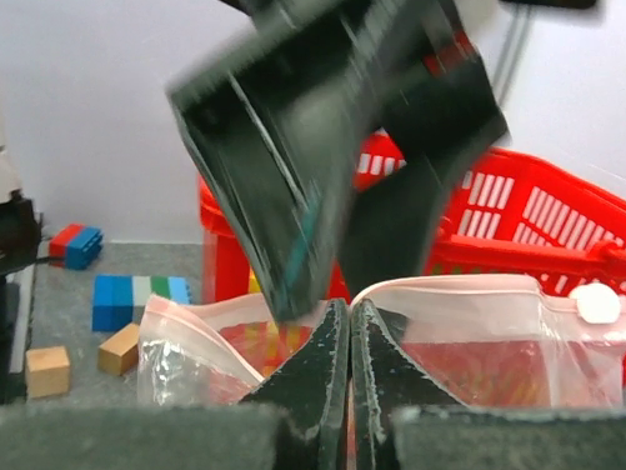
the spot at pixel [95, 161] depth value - 791 millimeters
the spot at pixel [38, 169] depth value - 772 millimeters
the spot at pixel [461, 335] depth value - 136 millimeters
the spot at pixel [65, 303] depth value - 610 millimeters
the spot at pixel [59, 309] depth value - 595 millimeters
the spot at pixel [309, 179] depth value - 163 millimeters
